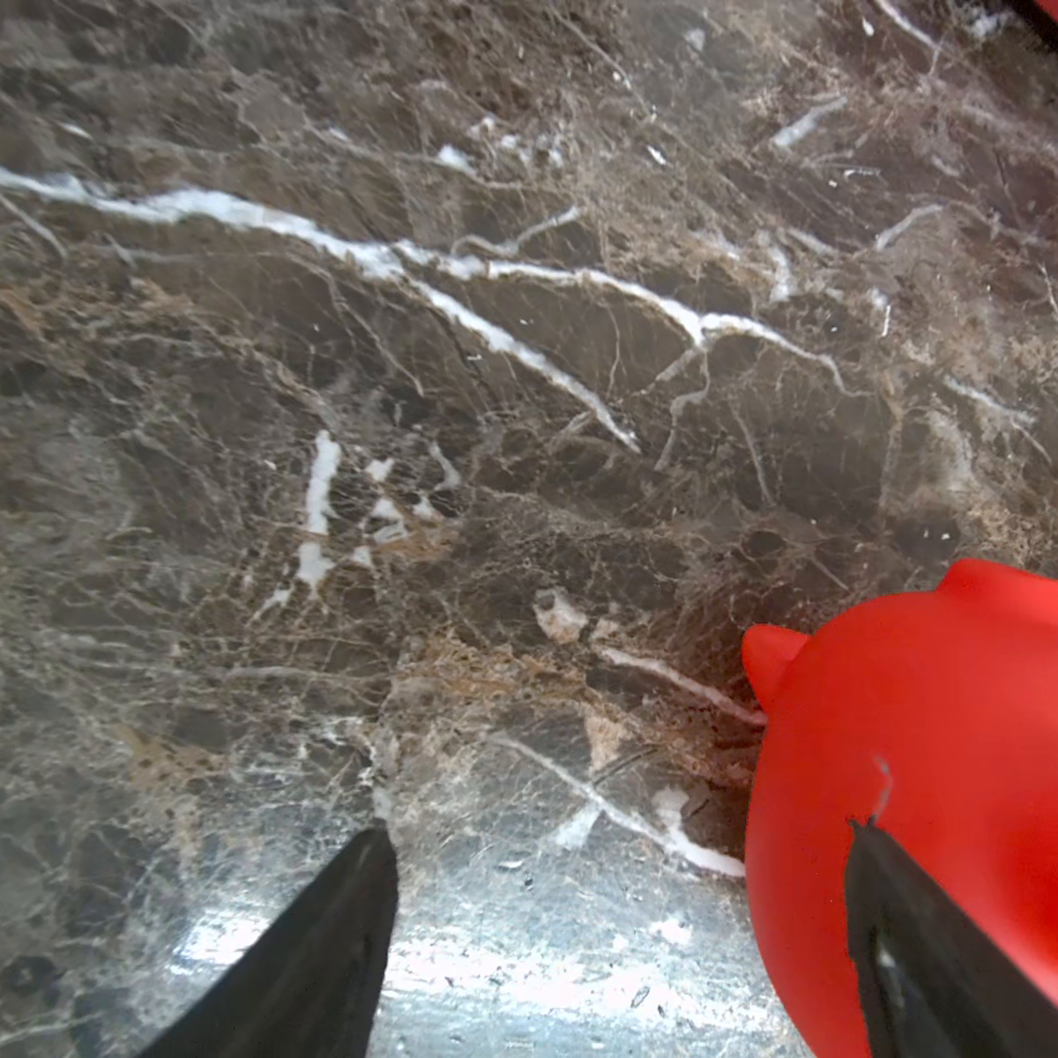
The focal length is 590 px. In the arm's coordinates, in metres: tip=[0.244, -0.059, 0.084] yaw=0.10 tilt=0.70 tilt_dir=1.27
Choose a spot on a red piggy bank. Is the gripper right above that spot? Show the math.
Red piggy bank: pixel (973, 714)
Going straight down, the gripper lands at: (531, 765)
Offset right in the image ≈ 0.065 m
Offset up in the image ≈ 0.021 m
Image right, in the arm's axes = (cos(yaw), sin(yaw)) = (cos(0.10), sin(0.10)) = (0.995, 0.100)
Image up, in the arm's axes = (-sin(yaw), cos(yaw)) = (-0.100, 0.995)
Move = offset right × image right + offset up × image up = 0.065 × (0.995, 0.100) + 0.021 × (-0.100, 0.995) = (0.063, 0.027) m
Goal = tip + move = (0.244, -0.059) + (0.063, 0.027) = (0.307, -0.032) m
Distance to move = √(0.063² + 0.027²) = 0.069 m
Lined up (within 0.02 m)? 0.069 ≥ 0.02, so no
